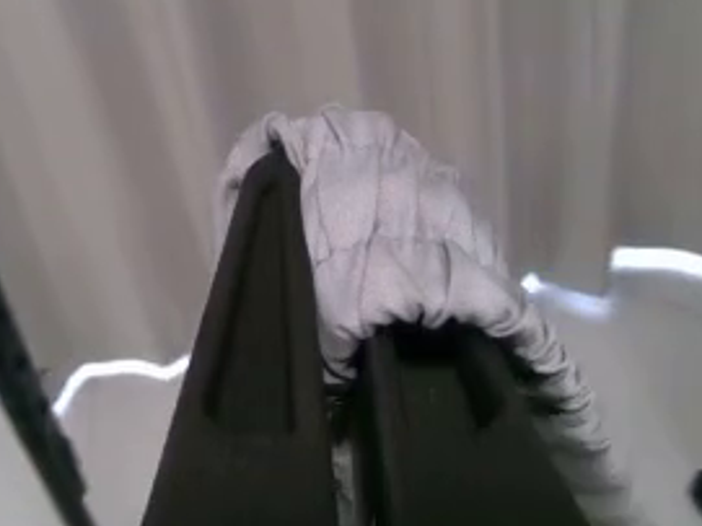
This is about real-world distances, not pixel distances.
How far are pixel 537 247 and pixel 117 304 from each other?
716 millimetres

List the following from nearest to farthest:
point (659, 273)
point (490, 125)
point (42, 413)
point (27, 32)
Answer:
point (42, 413)
point (27, 32)
point (490, 125)
point (659, 273)

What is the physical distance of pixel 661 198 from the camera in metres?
1.480

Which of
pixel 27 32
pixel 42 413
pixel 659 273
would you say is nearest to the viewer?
pixel 42 413

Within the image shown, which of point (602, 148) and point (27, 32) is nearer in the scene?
point (27, 32)

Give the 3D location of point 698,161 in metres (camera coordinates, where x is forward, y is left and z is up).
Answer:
(1.439, -0.561, 0.169)

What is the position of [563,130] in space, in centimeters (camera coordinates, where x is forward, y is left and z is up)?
(133.9, -32.5, 20.7)

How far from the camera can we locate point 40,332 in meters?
1.395

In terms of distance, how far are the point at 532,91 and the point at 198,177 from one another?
52.1cm

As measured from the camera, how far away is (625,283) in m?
1.564

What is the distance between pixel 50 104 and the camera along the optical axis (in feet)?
3.842

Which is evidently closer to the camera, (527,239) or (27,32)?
(27,32)

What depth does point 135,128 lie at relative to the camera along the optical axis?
1217 millimetres

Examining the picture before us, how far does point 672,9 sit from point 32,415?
1065mm

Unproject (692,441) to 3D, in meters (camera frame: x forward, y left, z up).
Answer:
(1.303, -0.487, -0.254)

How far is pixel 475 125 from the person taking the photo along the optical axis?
129.8 cm

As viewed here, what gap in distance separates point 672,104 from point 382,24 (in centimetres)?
49.3

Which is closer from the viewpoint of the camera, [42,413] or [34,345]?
[42,413]

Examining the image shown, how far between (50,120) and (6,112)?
0.065 m

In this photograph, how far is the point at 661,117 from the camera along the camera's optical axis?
1.376m

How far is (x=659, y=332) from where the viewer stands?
147.8cm

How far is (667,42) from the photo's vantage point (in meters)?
1.296

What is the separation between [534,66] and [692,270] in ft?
1.768
